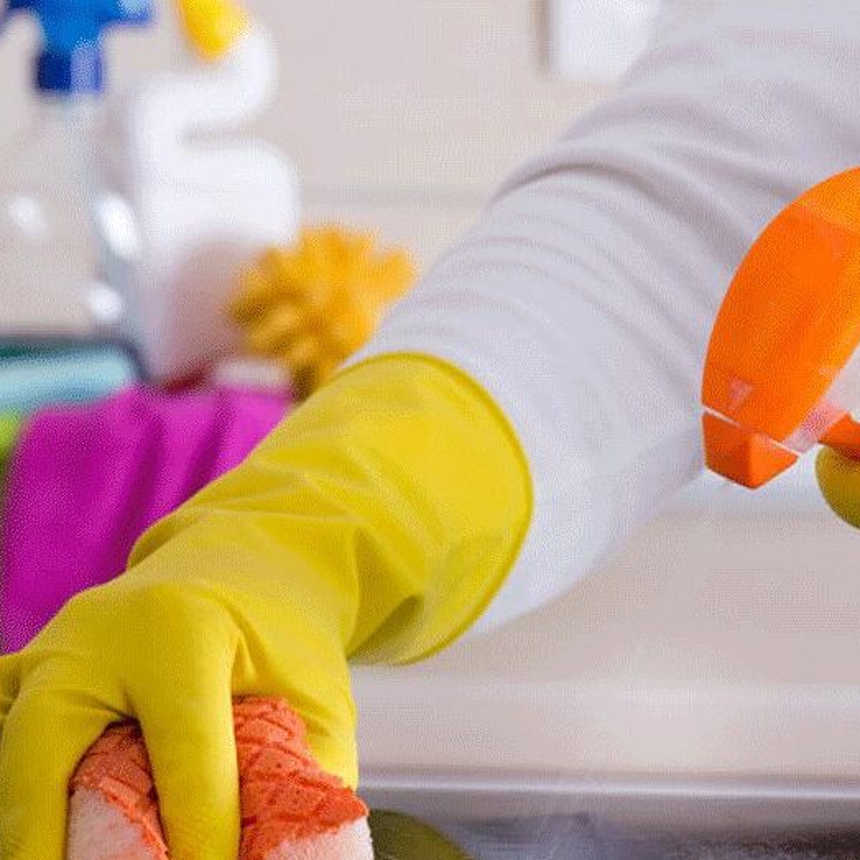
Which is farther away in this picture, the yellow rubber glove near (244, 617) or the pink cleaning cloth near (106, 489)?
the pink cleaning cloth

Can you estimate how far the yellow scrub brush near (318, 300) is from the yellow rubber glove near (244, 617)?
about 81 centimeters

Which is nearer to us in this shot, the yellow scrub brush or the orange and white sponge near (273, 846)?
the orange and white sponge

